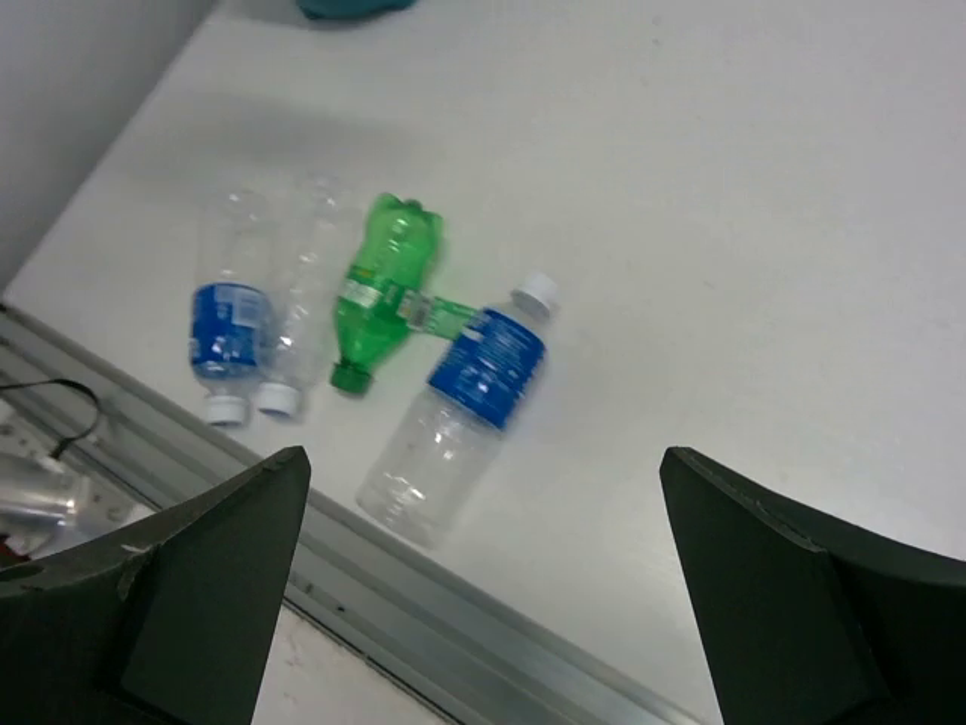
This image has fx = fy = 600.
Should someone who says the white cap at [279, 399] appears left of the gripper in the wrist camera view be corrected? no
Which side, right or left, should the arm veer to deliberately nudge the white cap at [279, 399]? left
